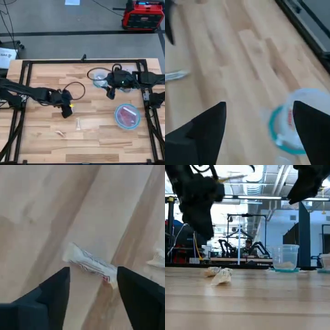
- Along the gripper's forward direction, how far do the fingertips have left to the pale candy at (90,264)? Answer in cm. Number only.
= 8.8
